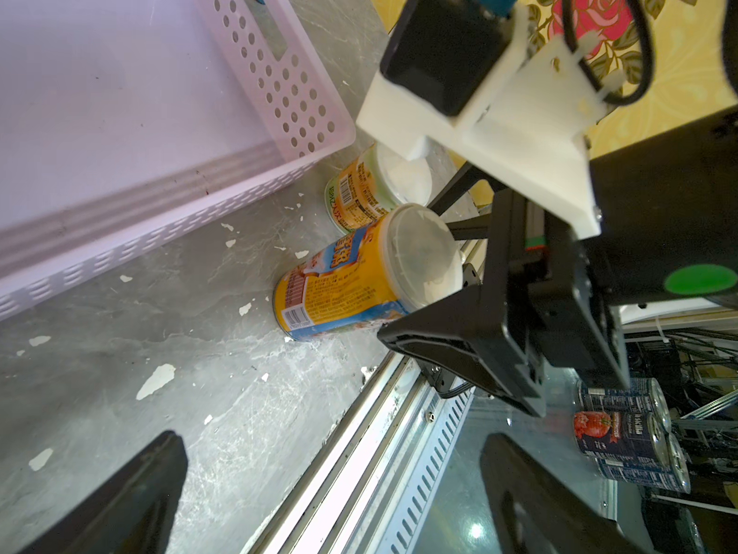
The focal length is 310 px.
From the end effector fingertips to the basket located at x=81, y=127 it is 257 millimeters.
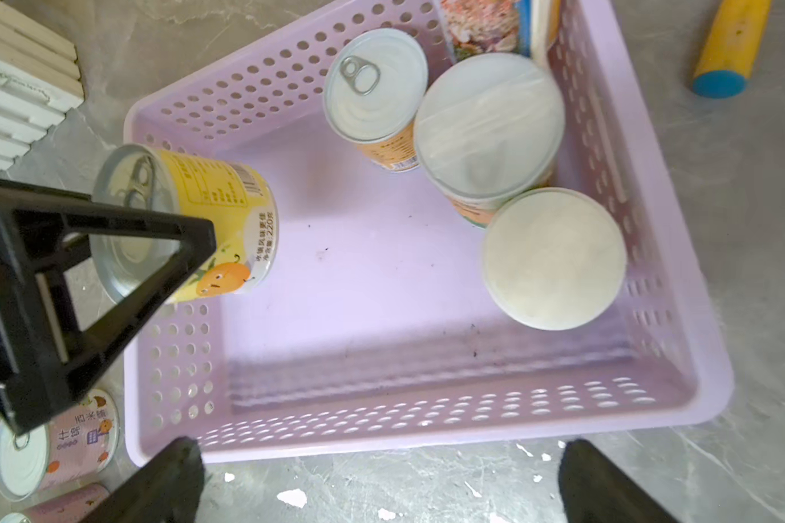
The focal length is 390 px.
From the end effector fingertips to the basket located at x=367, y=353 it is 202 millimeters.
